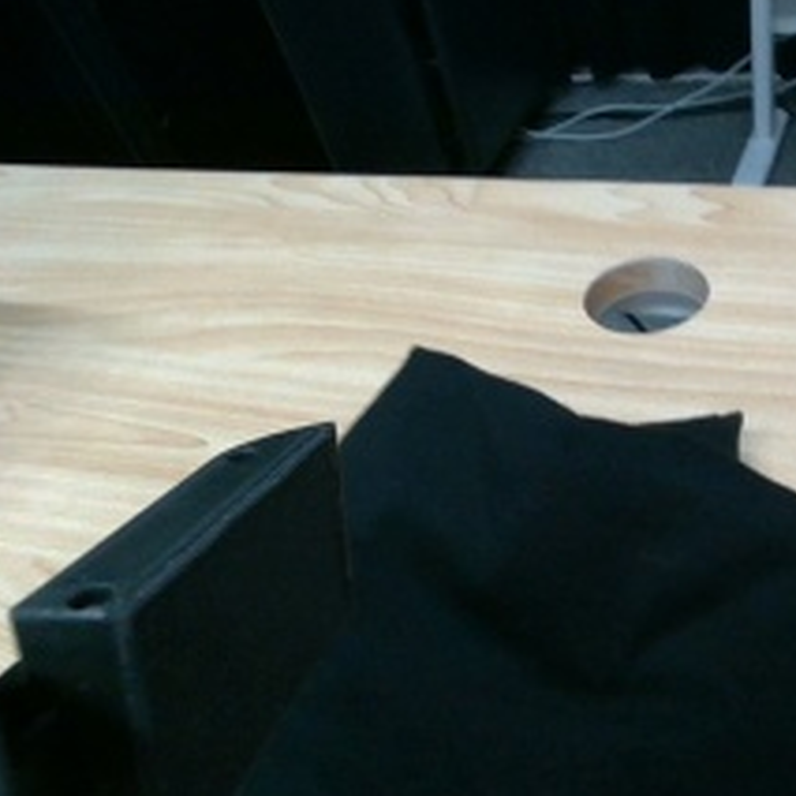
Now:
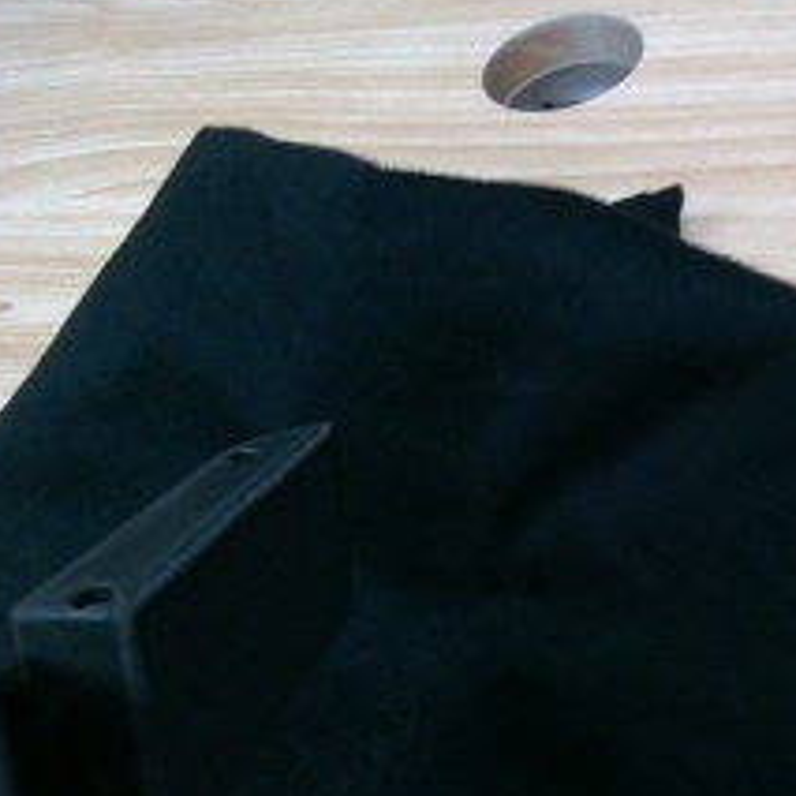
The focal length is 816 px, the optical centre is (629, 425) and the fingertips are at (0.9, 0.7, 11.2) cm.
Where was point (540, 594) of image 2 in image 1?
[656, 700]
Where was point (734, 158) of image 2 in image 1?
[777, 389]
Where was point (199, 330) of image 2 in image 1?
[432, 500]
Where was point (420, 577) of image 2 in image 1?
[571, 683]
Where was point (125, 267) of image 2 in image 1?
[369, 444]
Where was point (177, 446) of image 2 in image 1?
[402, 576]
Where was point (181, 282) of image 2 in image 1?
[416, 462]
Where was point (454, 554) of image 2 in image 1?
[596, 670]
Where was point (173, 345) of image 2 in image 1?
[413, 508]
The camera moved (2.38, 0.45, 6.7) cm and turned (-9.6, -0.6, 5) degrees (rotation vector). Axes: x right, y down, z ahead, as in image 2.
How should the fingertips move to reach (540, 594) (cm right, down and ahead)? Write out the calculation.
Match in image 1: (656, 700)
Lens distortion: small
Without the rotation = (656, 700) rotated by (9.6, 0.6, -5) degrees = (680, 551)
Shift in x = 680 − 540 = 140 px
Pixels from centre = 680 − 629 = 51 px
Depth = (focal length × move right − pixels from centre × move ahead) / shift = (816 × 2.38 − 51 × 6.7) / 140 = (1942.08 − 341.7) / 140 = 1600.38 / 140 = 11.4 cm
Right of the camera = (x − centre x) × depth / focal length = (540 − 629) × 11.4 / 816 = -1.2 cm
Down from the camera = (y − centre y) × depth / focal length = (594 − 425) × 11.4 / 816 = 2.4 cm
Offset = (right, down, depth) − fingertips = (-1.2, 2.4, 11.4) − (0.9, 0.7, 11.2) = (-2.1, 1.7, 0.2) cm
Between the fingers? maybe
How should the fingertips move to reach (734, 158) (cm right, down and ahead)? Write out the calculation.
Match in image 1: (777, 389)
Lens distortion: small
Without the rotation = (777, 389) rotated by (9.6, 0.6, -5) degrees = (780, 236)
Shift in y = 236 − 158 = 78 px
Pixels from centre = 236 − 425 = -189 px
Depth = (focal length × move down − pixels from centre × move ahead) / shift = (816 × 0.45 − (-189) × 6.7) / 78 = (367.2 − (-1266.3)) / 78 = 1633.5 / 78 = 20.9 cm
Right of the camera = (x − centre x) × depth / focal length = (734 − 629) × 20.9 / 816 = 2.7 cm
Down from the camera = (y − centre y) × depth / focal length = (158 − 425) × 20.9 / 816 = -6.8 cm
Offset = (right, down, depth) − fingertips = (2.7, -6.8, 20.9) − (0.9, 0.7, 11.2) = (1.8, -7.5, 9.7) cm
Between the fingers? no
